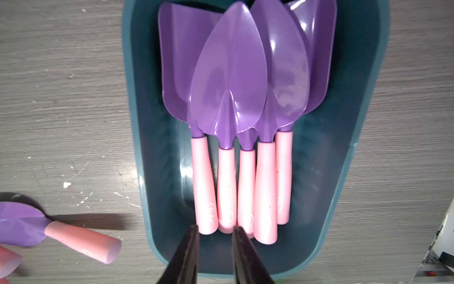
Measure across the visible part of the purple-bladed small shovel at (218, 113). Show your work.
Real size ≈ 6.0 cm
Endpoints: (189, 107), (255, 122)
Size in the image = √((255 - 189)² + (122 - 107)²) = 68 px
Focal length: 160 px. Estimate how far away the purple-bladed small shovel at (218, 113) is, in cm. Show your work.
Depth = focal length · real size / size in the image = 160 · 6.0 / 68 = 14.1 cm
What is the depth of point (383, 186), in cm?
20.5
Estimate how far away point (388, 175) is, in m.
0.20
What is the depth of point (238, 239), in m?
0.08
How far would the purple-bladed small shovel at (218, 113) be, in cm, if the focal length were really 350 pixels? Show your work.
Depth = focal length · real size / size in the image = 350 · 6.0 / 68 = 30.9 cm
